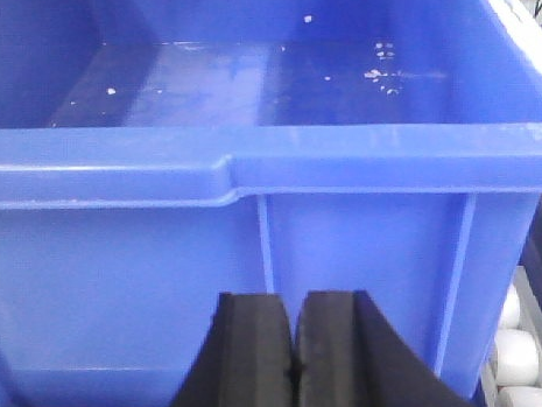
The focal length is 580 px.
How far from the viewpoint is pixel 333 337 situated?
9.9cm

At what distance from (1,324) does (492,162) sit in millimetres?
203

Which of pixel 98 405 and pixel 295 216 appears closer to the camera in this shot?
pixel 295 216

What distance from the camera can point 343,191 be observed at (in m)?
0.18

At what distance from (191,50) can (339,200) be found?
0.47m

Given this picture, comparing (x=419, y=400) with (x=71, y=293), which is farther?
(x=71, y=293)

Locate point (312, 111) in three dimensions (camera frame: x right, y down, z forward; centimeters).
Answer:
(3.7, -8.2, 51.0)

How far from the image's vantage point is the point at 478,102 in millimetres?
263

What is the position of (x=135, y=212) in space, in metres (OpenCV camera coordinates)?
(-0.046, 0.003, 0.200)

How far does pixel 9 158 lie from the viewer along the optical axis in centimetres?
17.8

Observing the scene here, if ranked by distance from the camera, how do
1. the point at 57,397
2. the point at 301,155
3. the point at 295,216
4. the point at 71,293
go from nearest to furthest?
the point at 301,155 < the point at 295,216 < the point at 71,293 < the point at 57,397

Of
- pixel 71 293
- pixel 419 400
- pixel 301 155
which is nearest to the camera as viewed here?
pixel 419 400

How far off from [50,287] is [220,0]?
0.45 m

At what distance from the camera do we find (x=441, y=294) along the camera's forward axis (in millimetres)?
228

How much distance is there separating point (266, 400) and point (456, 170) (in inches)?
4.29

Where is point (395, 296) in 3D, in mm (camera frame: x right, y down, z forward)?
(50, 37, 231)

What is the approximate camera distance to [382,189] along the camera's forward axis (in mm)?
174

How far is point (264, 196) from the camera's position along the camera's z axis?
7.43 inches

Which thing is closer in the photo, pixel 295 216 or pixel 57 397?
pixel 295 216

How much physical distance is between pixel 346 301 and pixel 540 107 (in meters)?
0.12

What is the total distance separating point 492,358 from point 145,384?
0.18 m

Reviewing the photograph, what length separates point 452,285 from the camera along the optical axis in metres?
0.22

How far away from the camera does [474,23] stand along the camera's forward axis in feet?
0.86
